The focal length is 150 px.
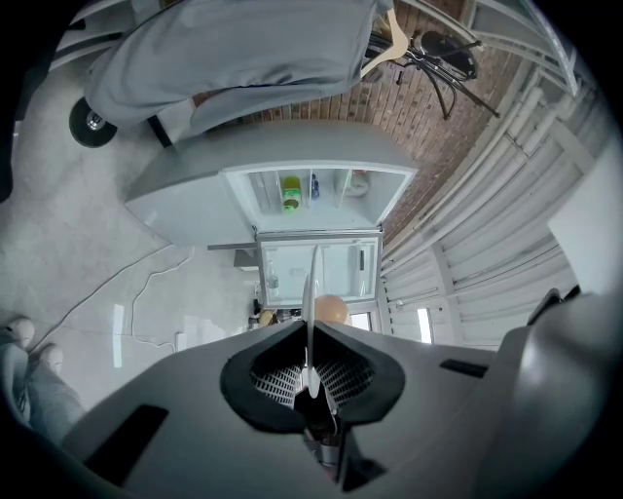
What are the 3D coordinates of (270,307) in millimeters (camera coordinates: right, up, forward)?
(-268, -391, 937)

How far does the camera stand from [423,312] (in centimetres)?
157.8

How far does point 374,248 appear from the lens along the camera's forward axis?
916mm

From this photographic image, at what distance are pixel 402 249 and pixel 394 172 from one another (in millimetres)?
1890

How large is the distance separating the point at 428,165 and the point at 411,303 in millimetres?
2361

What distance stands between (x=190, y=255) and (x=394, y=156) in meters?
1.57

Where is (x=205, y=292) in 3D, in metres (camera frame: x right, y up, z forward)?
(-1.042, -0.433, 1.263)

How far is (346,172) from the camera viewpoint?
0.76 m

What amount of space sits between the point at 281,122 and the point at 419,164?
3.980ft

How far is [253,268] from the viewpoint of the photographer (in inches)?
77.61

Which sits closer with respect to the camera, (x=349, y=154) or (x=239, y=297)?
(x=349, y=154)

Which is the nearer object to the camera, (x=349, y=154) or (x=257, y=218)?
(x=349, y=154)

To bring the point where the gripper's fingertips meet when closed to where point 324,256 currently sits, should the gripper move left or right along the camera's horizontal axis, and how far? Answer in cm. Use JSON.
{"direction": "right", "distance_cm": 8.4}

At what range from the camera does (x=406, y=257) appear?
2.00 metres

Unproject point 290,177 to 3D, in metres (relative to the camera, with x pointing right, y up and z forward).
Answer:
(-0.135, 0.509, 0.969)

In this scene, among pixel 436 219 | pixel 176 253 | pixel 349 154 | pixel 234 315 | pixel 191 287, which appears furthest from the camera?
pixel 234 315

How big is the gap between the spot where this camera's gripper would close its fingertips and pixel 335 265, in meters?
0.82

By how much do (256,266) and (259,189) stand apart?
133.8 cm

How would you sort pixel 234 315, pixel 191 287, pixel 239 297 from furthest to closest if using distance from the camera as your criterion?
pixel 239 297 > pixel 234 315 > pixel 191 287

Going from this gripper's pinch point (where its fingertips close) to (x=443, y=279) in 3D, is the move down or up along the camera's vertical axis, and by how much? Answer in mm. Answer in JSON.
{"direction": "down", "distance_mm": 324}

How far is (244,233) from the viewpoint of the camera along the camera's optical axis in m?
0.81

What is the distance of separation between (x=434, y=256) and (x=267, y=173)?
7.038 ft

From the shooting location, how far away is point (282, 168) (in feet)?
1.72

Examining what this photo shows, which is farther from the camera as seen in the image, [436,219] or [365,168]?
[436,219]

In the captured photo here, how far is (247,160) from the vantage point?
501 mm

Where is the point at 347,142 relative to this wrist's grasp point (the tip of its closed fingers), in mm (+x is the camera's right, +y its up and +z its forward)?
(165, 550, 471)

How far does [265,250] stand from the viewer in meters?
0.87
